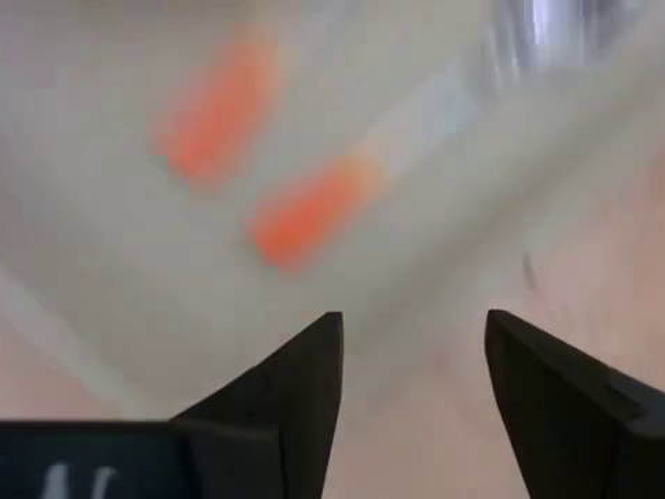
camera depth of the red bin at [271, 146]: not in view
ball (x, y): no ball visible
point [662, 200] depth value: 173mm
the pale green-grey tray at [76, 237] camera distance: 156mm
